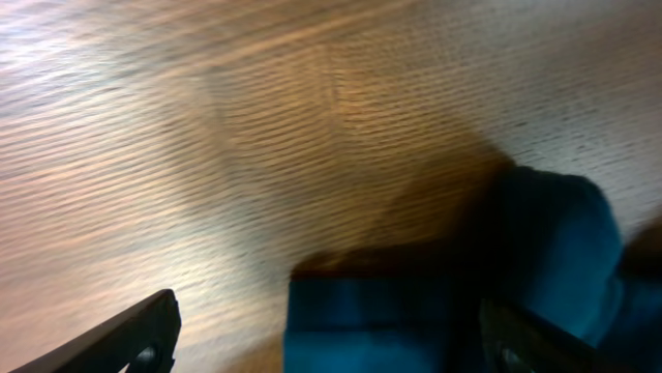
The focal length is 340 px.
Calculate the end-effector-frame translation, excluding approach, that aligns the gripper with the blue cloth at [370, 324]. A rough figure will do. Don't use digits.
Right fifteen millimetres / down twenty-six millimetres

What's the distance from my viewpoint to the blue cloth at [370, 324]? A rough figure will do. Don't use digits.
One hundred twenty-two millimetres

